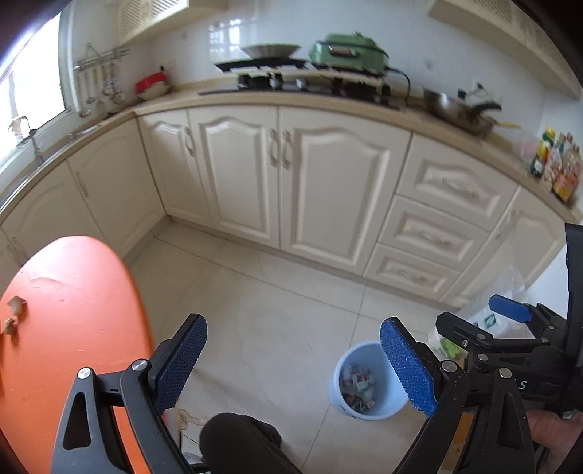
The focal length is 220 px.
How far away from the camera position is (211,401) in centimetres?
70.7

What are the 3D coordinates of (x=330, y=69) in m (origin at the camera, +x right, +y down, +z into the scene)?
(0.127, -0.629, 0.591)

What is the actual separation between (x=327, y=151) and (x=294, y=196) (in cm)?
25.3

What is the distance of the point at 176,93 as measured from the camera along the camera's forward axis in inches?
38.39

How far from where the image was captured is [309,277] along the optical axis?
3.645 feet

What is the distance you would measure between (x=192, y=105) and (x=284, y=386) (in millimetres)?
1177

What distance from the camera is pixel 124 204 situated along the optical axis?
3.291 feet

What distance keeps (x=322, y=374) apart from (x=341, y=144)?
2.724ft

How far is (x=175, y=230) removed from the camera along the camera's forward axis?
131.6 centimetres

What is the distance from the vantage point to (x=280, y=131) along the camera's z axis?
2.410ft

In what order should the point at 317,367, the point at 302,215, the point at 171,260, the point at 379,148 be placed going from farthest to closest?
the point at 171,260 > the point at 302,215 > the point at 317,367 > the point at 379,148

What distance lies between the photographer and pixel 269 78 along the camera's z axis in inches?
28.60

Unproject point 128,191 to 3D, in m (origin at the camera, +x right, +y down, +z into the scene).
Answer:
(-0.901, -0.344, 0.999)

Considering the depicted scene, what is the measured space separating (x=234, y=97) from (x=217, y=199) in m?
0.556

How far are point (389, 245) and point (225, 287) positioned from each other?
0.761 m

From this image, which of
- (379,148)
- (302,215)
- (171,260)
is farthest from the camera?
(171,260)

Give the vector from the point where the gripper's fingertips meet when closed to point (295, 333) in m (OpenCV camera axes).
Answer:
(0.012, 0.291, 0.787)

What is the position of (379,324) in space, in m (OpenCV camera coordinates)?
(0.383, 0.310, 0.946)

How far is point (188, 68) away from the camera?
1.086 meters

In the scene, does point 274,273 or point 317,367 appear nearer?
point 317,367

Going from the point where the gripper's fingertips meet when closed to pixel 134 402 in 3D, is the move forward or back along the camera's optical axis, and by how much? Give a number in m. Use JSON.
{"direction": "back", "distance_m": 0.078}

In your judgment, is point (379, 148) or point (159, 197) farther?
point (159, 197)

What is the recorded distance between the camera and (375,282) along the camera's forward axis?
1.093 meters

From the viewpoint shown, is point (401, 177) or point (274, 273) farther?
point (274, 273)

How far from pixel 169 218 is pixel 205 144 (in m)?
0.706

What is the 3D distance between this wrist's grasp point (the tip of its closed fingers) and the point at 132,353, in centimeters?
18.7

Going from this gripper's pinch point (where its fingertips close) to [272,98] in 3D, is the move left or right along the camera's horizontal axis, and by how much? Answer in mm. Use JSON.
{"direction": "left", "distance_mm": 70}
